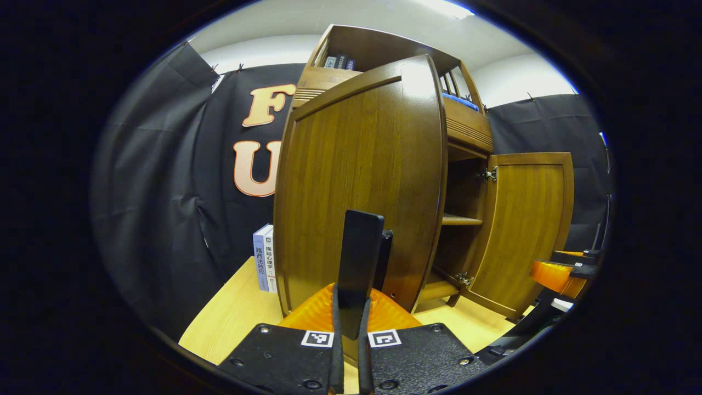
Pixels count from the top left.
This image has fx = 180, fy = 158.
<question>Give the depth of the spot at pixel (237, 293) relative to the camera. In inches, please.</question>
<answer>About 16.2in.</answer>
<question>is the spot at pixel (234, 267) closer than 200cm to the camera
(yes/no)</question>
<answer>Yes</answer>
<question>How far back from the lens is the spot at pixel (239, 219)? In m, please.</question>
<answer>I'd say 0.779m.</answer>
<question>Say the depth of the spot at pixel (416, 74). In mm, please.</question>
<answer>It's about 110mm away.</answer>
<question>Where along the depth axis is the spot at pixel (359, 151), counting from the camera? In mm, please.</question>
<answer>Looks like 158mm.</answer>
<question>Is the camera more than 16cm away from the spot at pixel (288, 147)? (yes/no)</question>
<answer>Yes</answer>
